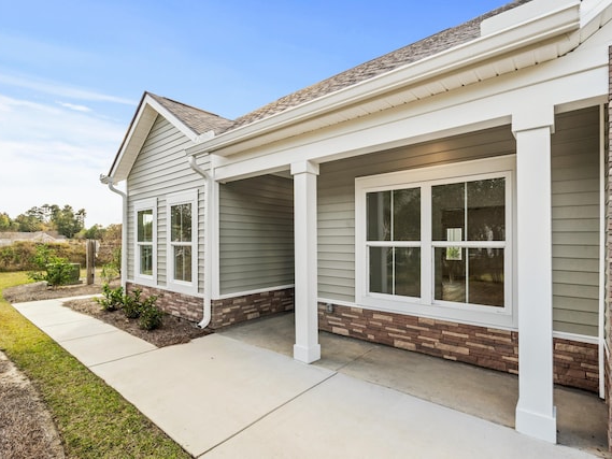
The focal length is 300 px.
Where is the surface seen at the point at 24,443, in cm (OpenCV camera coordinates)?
(-230, 175, 238)

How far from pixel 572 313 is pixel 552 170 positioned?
1555 millimetres

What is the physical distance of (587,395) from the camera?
322cm

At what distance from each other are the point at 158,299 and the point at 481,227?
6628 mm

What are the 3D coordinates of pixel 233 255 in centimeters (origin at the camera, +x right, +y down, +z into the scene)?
(-144, 51, 597)

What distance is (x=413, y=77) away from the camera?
2846 mm

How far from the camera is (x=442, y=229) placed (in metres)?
4.32

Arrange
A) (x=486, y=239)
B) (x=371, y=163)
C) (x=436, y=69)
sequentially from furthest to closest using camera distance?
(x=371, y=163) → (x=486, y=239) → (x=436, y=69)

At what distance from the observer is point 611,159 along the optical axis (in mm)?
2294

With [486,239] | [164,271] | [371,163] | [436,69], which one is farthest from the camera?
[164,271]

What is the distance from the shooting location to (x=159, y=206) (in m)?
6.97

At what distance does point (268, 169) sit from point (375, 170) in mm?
1712

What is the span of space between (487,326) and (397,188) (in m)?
2.20

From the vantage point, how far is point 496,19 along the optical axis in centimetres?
252

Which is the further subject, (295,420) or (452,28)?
(452,28)

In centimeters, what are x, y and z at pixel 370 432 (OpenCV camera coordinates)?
(55, 174, 261)

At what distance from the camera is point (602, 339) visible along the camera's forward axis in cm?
312

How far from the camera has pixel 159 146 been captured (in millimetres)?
6972

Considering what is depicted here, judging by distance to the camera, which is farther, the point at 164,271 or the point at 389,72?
the point at 164,271

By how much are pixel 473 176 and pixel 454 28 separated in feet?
9.63

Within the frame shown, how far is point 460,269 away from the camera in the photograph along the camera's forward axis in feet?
13.7

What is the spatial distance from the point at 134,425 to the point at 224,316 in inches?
121

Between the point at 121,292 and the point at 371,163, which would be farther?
the point at 121,292
